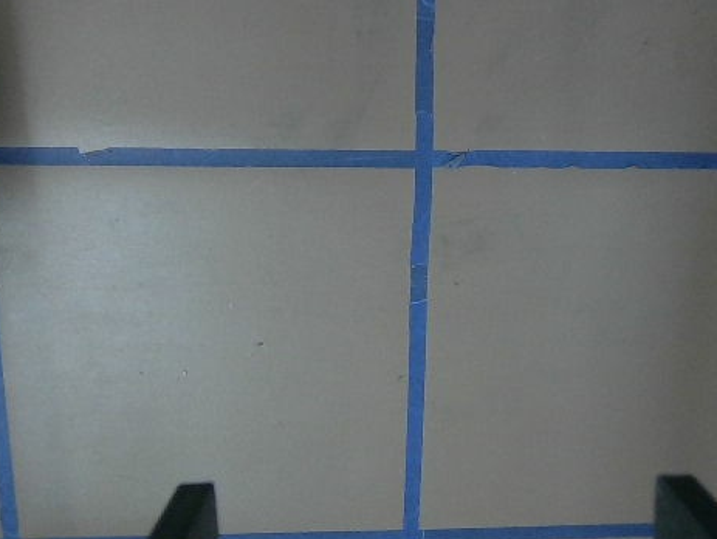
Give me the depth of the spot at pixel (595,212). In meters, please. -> About 0.425 m.
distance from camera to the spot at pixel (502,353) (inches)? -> About 17.5 in.
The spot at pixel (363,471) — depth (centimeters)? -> About 46.1 cm.
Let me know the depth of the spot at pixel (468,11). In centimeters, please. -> About 39.5 cm.
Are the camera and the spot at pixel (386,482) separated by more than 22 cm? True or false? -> True.
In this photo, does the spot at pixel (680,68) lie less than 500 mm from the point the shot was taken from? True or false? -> True.
